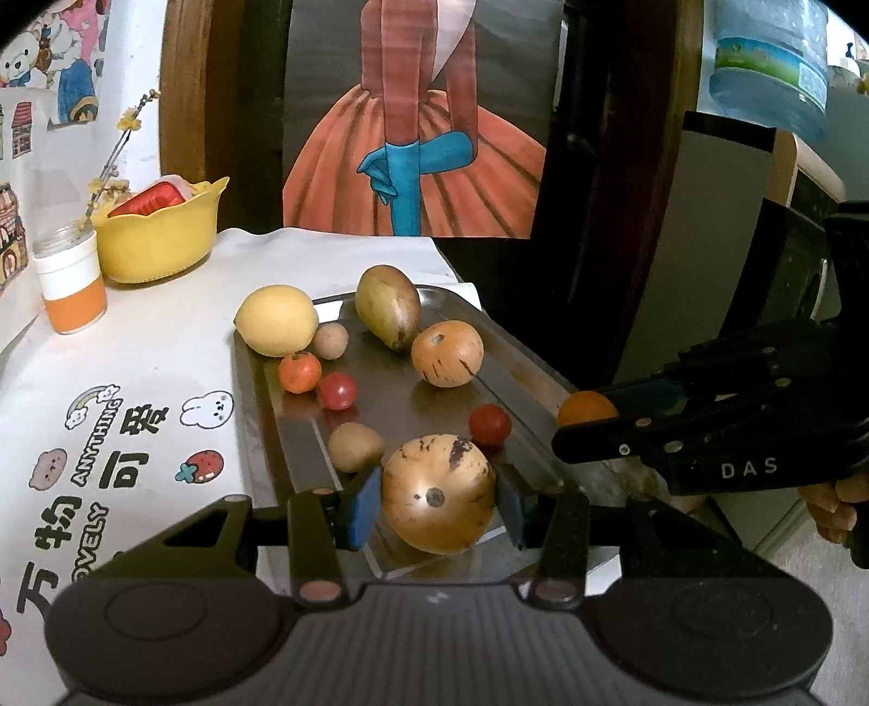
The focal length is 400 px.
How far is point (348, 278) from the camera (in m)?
0.436
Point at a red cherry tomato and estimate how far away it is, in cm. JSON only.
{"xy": [337, 390], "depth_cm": 24.2}
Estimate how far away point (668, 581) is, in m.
0.055
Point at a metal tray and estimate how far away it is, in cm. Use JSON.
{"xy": [521, 374], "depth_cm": 28.6}
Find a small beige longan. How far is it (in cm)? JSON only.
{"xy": [329, 340], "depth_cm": 28.5}
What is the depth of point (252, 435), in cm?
21.3
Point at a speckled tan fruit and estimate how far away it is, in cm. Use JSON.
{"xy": [447, 353], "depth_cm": 25.2}
